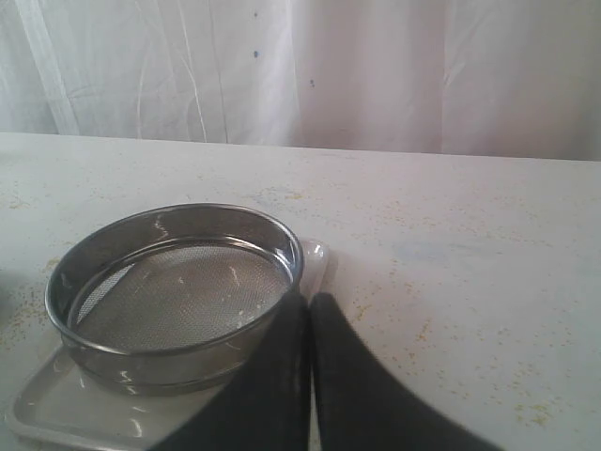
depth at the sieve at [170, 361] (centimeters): 31
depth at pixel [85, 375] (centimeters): 35
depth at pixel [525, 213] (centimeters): 54
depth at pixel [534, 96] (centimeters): 70
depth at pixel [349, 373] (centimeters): 8
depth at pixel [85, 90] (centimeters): 95
